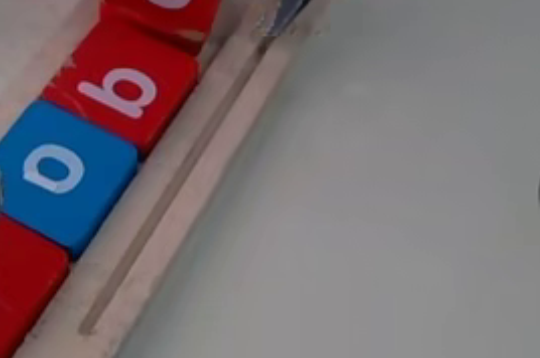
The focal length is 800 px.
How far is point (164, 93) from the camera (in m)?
0.21
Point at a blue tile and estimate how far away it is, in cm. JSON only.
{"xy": [65, 171], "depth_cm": 19.2}
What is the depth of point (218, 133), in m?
0.21
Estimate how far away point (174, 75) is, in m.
0.21
